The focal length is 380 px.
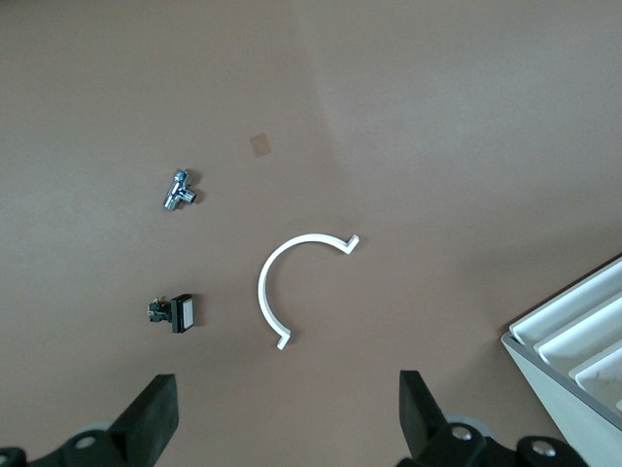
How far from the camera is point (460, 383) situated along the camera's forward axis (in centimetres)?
57.5

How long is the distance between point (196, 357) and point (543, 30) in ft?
2.26

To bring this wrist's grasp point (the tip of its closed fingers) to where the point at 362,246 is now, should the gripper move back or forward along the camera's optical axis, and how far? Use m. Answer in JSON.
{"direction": "forward", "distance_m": 0.389}

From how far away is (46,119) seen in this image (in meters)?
0.54

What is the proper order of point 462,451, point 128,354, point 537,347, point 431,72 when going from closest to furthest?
point 462,451
point 537,347
point 431,72
point 128,354

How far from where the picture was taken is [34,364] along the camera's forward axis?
572 mm

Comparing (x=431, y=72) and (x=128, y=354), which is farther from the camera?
(x=128, y=354)

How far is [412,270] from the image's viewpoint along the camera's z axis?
55.7 cm

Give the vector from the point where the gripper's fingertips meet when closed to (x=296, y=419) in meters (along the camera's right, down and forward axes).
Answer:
(-0.016, 0.219, 0.416)

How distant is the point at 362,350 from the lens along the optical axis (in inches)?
22.43

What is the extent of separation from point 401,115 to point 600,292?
1.251 ft

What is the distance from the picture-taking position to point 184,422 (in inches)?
22.88

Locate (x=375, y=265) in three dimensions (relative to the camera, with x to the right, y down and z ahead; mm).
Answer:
(91, 40, 556)

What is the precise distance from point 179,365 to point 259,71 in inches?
17.72

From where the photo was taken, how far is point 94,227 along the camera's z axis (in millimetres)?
552

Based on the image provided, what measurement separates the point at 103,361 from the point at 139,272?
151 mm

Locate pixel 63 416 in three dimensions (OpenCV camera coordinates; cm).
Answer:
(-38.9, 27.8, 58.0)

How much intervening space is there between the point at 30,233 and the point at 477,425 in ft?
2.42

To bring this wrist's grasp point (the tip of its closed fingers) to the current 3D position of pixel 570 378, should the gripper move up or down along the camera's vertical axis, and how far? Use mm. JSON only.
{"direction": "down", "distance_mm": 99}

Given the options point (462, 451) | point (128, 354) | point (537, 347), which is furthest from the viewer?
point (128, 354)

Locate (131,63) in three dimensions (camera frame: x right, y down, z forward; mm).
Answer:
(-258, -246, 528)

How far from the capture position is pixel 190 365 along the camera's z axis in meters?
0.57

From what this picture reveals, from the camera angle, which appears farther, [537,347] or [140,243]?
[140,243]

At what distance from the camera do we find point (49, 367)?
57.3 centimetres

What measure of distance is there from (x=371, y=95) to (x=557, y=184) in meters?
0.30

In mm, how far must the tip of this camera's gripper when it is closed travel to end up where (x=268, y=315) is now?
381
